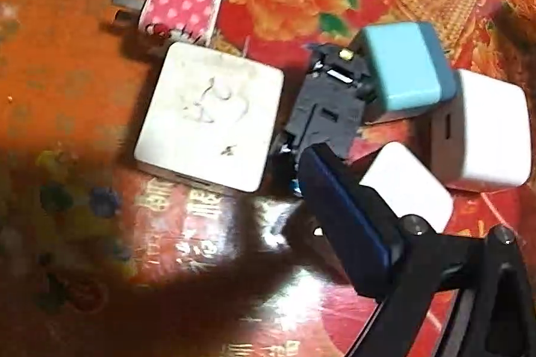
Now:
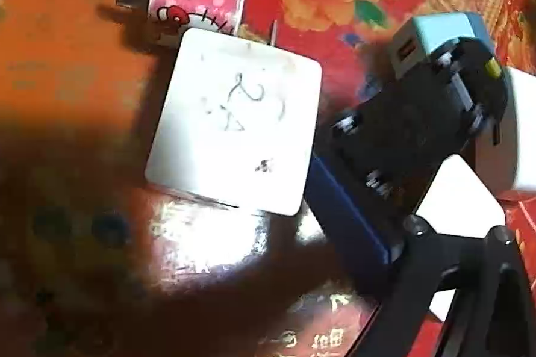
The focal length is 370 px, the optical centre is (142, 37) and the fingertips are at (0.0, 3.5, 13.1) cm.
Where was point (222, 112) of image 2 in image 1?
[196, 107]
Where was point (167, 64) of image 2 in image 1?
[154, 70]
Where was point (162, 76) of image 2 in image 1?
[150, 80]
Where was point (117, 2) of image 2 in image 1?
[114, 19]
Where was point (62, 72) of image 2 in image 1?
[68, 75]
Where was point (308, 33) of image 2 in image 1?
[275, 42]
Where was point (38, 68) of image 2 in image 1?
[48, 72]
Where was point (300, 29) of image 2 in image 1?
[267, 39]
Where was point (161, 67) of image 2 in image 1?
[149, 72]
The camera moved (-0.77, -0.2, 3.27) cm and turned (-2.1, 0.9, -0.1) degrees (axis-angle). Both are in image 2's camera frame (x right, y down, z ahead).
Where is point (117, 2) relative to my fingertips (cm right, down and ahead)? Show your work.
Same point in image 1: (114, 19)
Lens distortion: small
With the camera's turn undone = (114, 19) rotated by (2.1, -0.9, 0.1) degrees = (108, 5)
Shift in x = 108 - 117 = -9 px, too small to triangulate
Depth ≈ 14.7 cm
Right of the camera = (x - centre x) · depth / focal length = (117 - 142) · 14.7 / 370 = -1.0 cm
Down from the camera = (y - centre y) · depth / focal length = (2 - 37) · 14.7 / 370 = -1.4 cm
Offset = (right, down, depth) - fingertips = (-1.0, -1.4, 14.7) - (0.0, 3.5, 13.1) = (-1.0, -4.9, 1.6) cm
If I closed now, would that point be between the fingertips? no
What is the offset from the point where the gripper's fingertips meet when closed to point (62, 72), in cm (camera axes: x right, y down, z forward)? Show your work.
Same point in image 1: (68, 75)
Lens distortion: small
With the camera's turn undone = (68, 75) rotated by (2.1, -0.9, 0.1) degrees = (62, 61)
Shift in y = 61 - 72 = -11 px
Pixels from centre = 61 - 37 = 24 px
Depth = (focal length · move down - pixels from centre · move ahead) / shift = (370 · (-0.2) - 24 · 3.27) / (-11) = (-74 - 78.48) / (-11) = -152.48 / (-11) = 13.9 cm
Right of the camera = (x - centre x) · depth / focal length = (62 - 142) · 13.9 / 370 = -3.0 cm
Down from the camera = (y - centre y) · depth / focal length = (72 - 37) · 13.9 / 370 = 1.3 cm
Offset = (right, down, depth) - fingertips = (-3.0, 1.3, 13.9) - (0.0, 3.5, 13.1) = (-3.0, -2.2, 0.8) cm
If I closed now, would that point be between the fingertips? no
